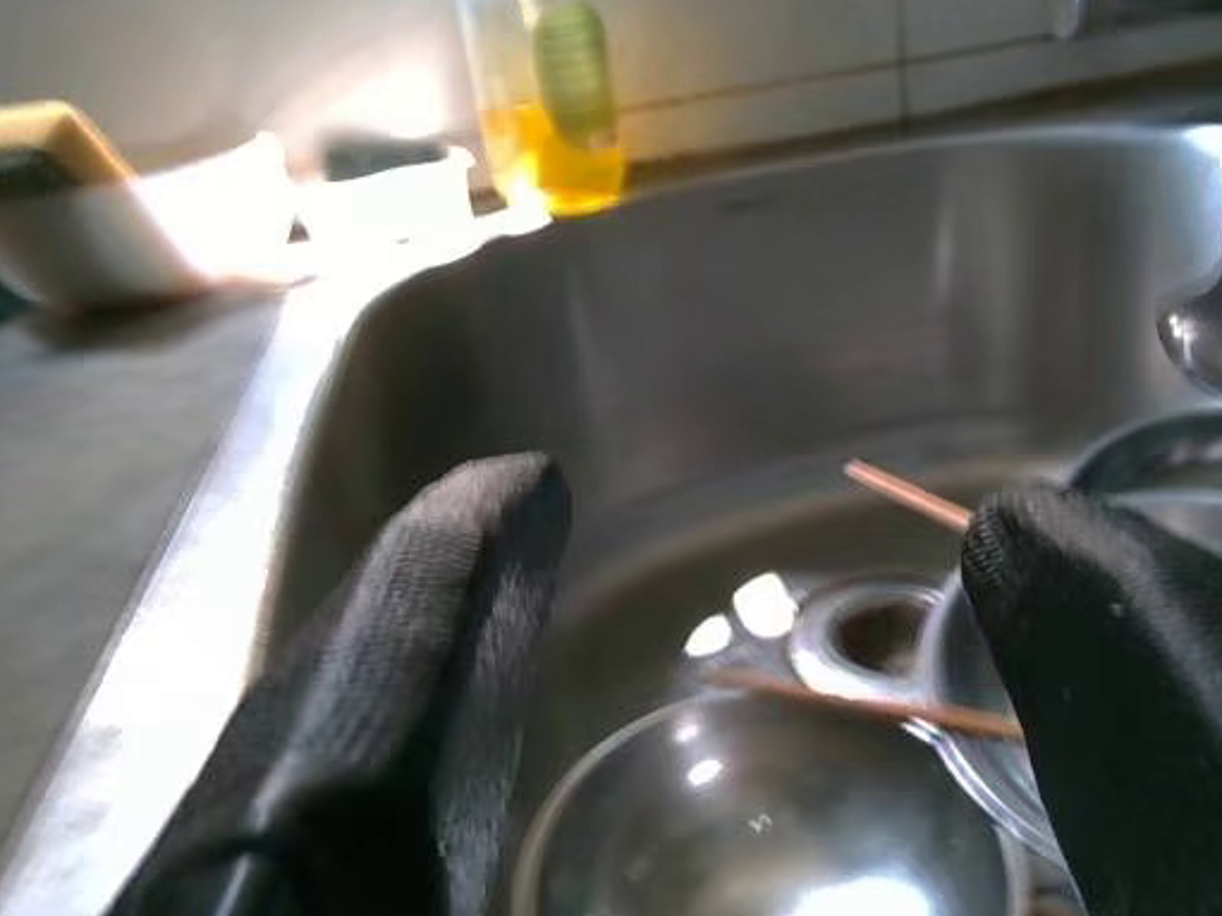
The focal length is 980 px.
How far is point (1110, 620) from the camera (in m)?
0.074
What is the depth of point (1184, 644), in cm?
6.7
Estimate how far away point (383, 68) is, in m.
0.515
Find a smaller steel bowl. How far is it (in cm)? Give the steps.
Location: (768, 859)
Opposite edges: (527, 840), (1010, 840)
Size in pixels = 1010 − 527 = 483 px
Physical size ≈ 14.7 cm
Depth = focal length × physical size / size in pixels = 980 × 14.7 / 483 = 29.8 cm
